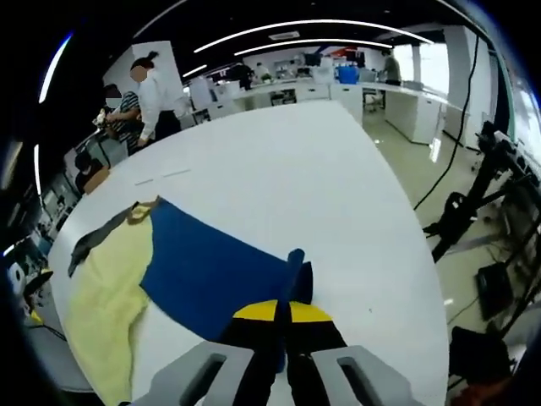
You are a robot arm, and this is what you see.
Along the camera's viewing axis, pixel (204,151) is 49.4cm out.
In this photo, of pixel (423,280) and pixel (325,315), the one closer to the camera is pixel (325,315).
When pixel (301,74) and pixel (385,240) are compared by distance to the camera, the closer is pixel (385,240).
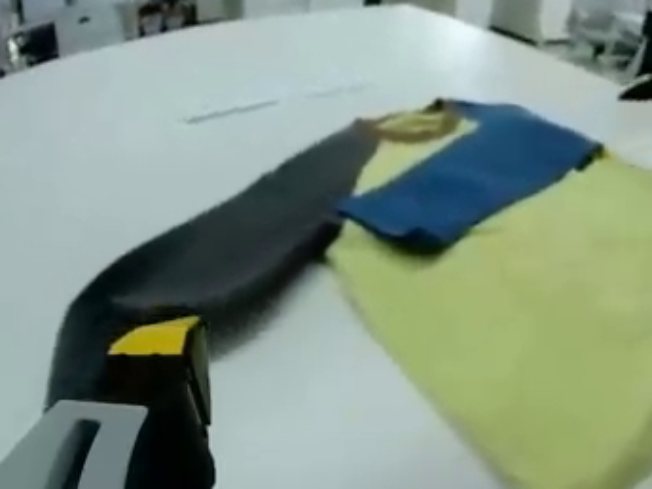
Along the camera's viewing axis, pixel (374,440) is 19.6cm out.
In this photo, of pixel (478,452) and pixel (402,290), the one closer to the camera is pixel (478,452).
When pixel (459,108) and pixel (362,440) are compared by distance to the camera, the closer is pixel (362,440).
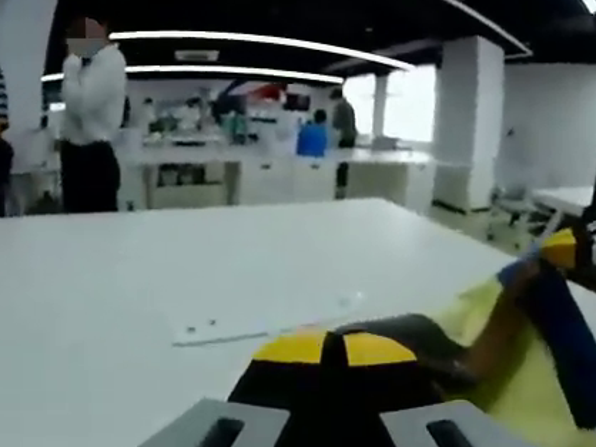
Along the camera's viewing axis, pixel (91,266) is 48.6cm out.
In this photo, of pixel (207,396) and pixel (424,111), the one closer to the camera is pixel (207,396).
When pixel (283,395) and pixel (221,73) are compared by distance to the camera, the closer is pixel (283,395).
